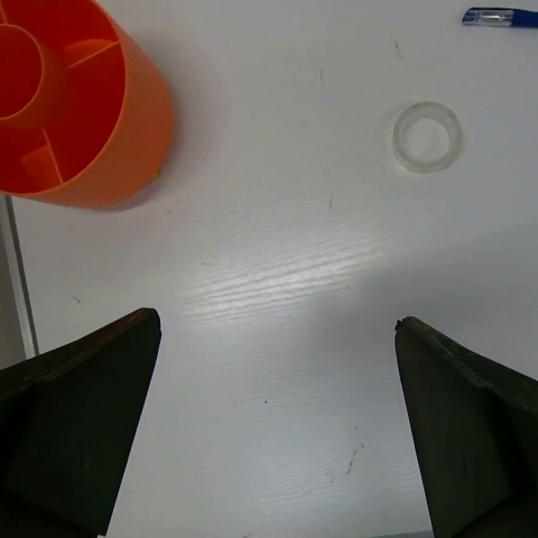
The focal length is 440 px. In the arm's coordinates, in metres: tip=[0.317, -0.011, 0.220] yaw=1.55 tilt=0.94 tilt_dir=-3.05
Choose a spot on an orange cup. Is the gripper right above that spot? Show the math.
Orange cup: at (57, 109)
Going straight down, the gripper lands at: (327, 305)
Gap right in the image: about -0.174 m
Gap up in the image: about 0.132 m
Image right, in the arm's axes = (cos(yaw), sin(yaw)) = (cos(1.55), sin(1.55)) = (0.021, 1.000)
Image up, in the arm's axes = (-sin(yaw), cos(yaw)) = (-1.000, 0.021)
Move = gap right * image right + gap up * image up = -0.174 * (0.021, 1.000) + 0.132 * (-1.000, 0.021) = (-0.136, -0.171) m
Target = tip + move = (0.317, -0.011) + (-0.136, -0.171) = (0.181, -0.182) m
Distance to move = sqrt((-0.136)^2 + (-0.171)^2) = 0.218 m
Lined up (within 0.02 m)? 0.218 >= 0.02, so no
